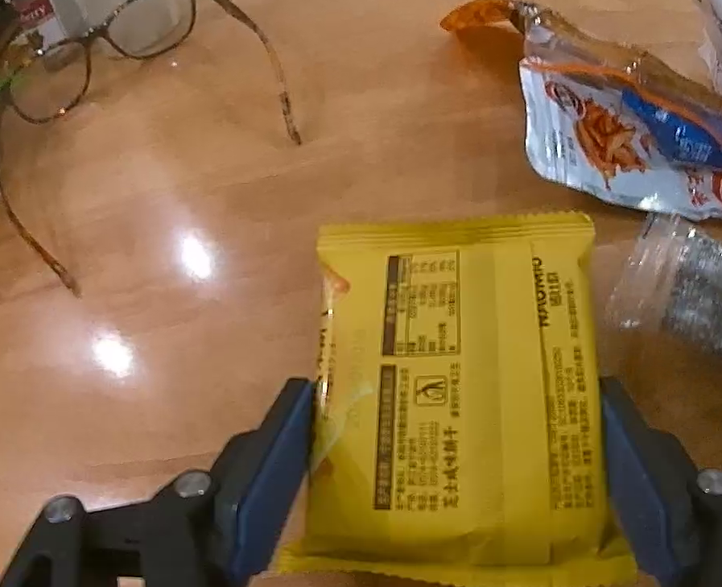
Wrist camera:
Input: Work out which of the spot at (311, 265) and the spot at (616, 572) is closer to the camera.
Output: Between the spot at (311, 265) and the spot at (616, 572), the one that comes first in depth is the spot at (616, 572).
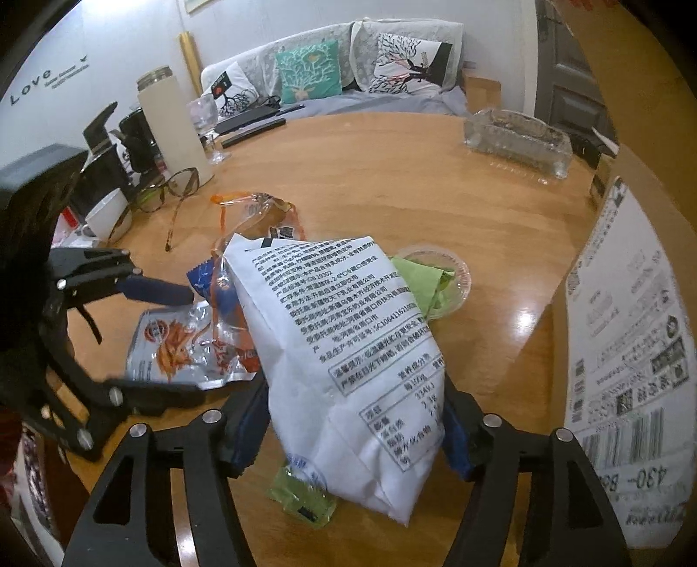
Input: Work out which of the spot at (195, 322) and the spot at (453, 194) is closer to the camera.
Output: Between the spot at (195, 322) and the spot at (453, 194), the one that comes first in depth is the spot at (195, 322).
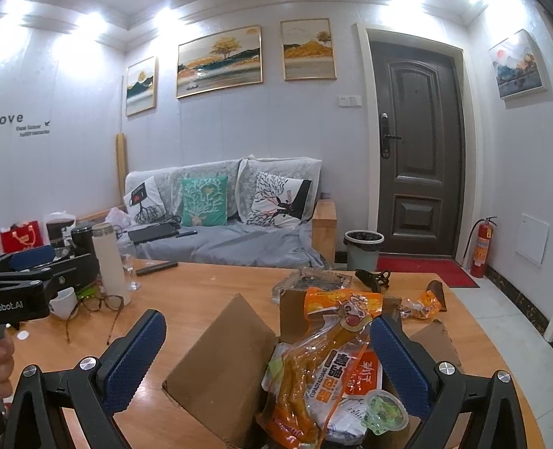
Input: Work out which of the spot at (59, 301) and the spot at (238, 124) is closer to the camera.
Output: Between the spot at (59, 301) and the spot at (238, 124), the one that comes first in depth is the spot at (59, 301).
